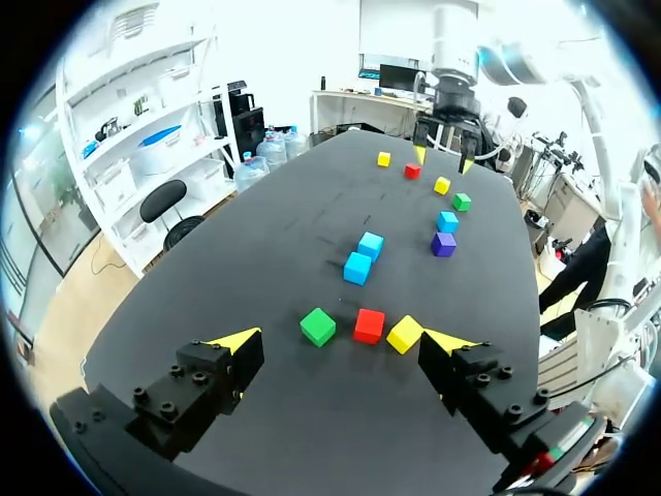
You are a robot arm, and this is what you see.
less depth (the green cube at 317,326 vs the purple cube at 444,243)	green cube
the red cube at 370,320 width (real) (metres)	0.03
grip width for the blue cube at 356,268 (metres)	0.03
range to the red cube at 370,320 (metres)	0.24
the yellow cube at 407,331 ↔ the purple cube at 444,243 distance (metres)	0.17
